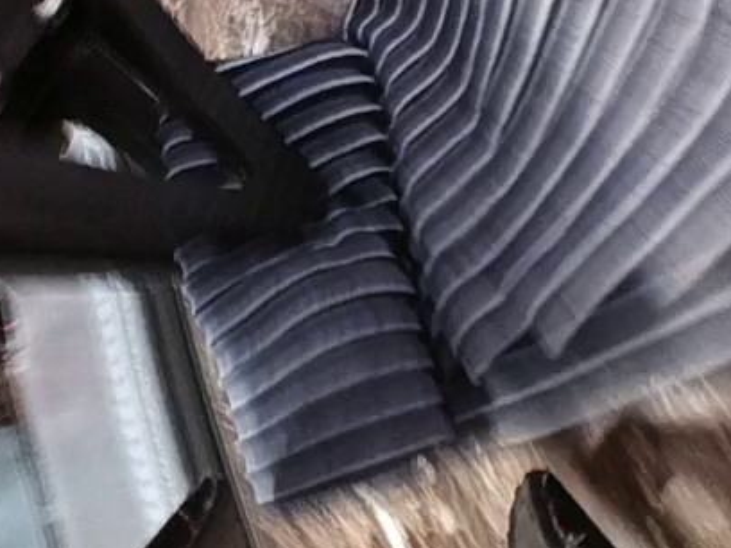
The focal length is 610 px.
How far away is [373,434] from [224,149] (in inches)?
2.24

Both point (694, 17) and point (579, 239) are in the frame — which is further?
point (579, 239)

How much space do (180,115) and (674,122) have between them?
0.086 m

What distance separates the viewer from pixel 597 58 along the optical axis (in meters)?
0.085

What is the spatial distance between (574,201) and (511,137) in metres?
0.016

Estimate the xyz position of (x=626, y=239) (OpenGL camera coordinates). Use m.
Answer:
(0.039, 0.005, -0.086)

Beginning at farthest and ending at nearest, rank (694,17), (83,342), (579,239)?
1. (83,342)
2. (579,239)
3. (694,17)

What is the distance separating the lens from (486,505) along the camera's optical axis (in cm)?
12.1

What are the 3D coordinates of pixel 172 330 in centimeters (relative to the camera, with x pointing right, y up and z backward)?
(-7.9, -2.4, -24.4)

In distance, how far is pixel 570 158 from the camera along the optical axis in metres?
0.092

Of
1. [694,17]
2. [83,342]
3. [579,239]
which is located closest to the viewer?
[694,17]

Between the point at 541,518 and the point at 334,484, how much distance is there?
0.035 metres

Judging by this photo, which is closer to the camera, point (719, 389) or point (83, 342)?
point (719, 389)

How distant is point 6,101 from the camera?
0.083 metres

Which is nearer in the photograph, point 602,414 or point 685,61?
point 685,61

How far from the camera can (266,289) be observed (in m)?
0.109

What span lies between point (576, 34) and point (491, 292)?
0.145 ft

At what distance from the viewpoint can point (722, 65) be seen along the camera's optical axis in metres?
0.069

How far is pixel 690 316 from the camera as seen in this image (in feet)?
0.258

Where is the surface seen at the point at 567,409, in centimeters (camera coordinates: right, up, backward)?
(3.3, -2.3, -9.6)

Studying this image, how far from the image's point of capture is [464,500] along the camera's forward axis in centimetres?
12.6

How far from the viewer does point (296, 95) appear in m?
0.121

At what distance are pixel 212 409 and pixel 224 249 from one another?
125mm
